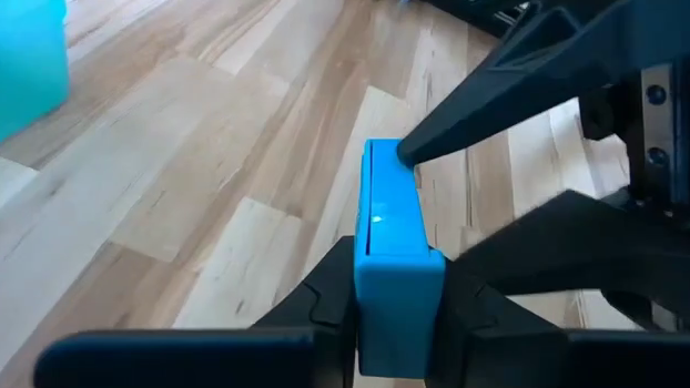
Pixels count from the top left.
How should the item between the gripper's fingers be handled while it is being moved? It should be held firmly by its sides and moved steadily so that it does not slip or tilt.
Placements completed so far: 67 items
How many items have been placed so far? 67 items.
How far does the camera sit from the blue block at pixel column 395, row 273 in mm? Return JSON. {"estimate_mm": 68}
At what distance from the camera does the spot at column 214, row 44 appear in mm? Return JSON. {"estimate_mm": 258}
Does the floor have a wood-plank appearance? Yes, it does.
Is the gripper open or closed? The gripper is closed around an object.
